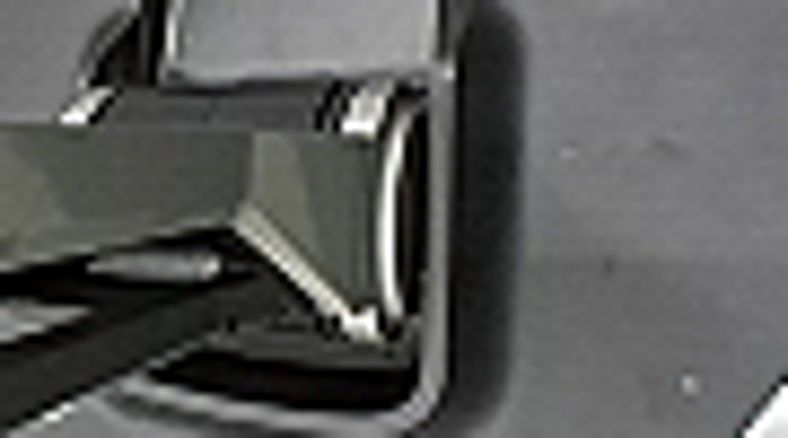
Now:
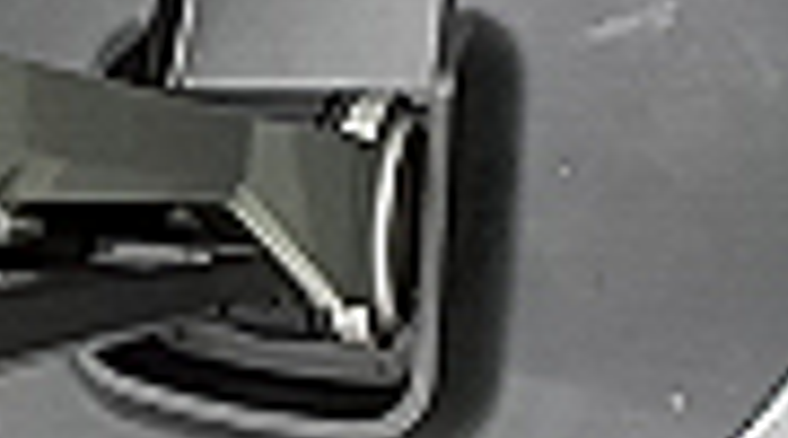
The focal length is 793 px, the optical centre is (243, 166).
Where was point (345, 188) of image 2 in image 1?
[348, 190]
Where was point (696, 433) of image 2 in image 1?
[706, 417]
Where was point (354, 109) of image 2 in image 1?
[354, 103]
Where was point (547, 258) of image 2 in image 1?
[554, 243]
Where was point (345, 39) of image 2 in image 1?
[340, 19]
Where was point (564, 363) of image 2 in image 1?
[575, 349]
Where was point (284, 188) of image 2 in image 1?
[286, 197]
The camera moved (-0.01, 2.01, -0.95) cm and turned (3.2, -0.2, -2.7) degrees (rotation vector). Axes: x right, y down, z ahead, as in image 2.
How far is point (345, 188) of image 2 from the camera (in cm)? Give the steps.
In image 1: (348, 190)
Lens distortion: small
Corrected for the turn = (348, 190) rotated by (-3.2, 0.2, 2.7) degrees = (349, 239)
Shift in y = 239 − 188 = 51 px
Pixels from centre = 239 − 166 = 73 px
Depth = (focal length × move down − pixels from centre × move ahead) / shift = (793 × 2.01 − 73 × (-0.95)) / 51 = (1593.93 − (-69.35)) / 51 = 1663.28 / 51 = 32.6 cm
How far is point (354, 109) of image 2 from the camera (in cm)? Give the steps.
In image 1: (354, 103)
Lens distortion: small
Corrected for the turn = (354, 103) rotated by (-3.2, 0.2, 2.7) degrees = (358, 153)
Shift in y = 153 − 109 = 44 px
Pixels from centre = 153 − 166 = -13 px
Depth = (focal length × move down − pixels from centre × move ahead) / shift = (793 × 2.01 − (-13) × (-0.95)) / 44 = (1593.93 − 12.35) / 44 = 1581.58 / 44 = 35.9 cm
